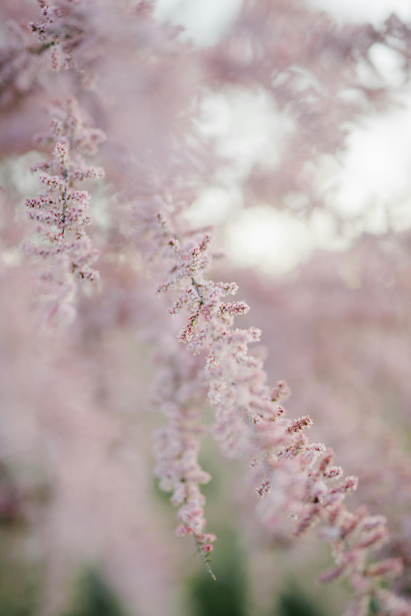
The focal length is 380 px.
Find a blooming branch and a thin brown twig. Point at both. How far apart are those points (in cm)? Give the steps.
Blooming branch: at (66, 199), depth ≈ 27.1 cm
Thin brown twig: at (204, 559), depth ≈ 27.3 cm
Difference in the image plane ≈ 27.7 cm
Depth difference = 27.3 - 27.1 = 0.2 cm
Total distance = √(difference in the image plane² + depth difference²) = √(27.7² + 0.2²) = 27.7 cm
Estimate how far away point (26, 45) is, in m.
0.360
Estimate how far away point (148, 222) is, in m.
0.327
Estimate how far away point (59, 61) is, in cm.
33.5
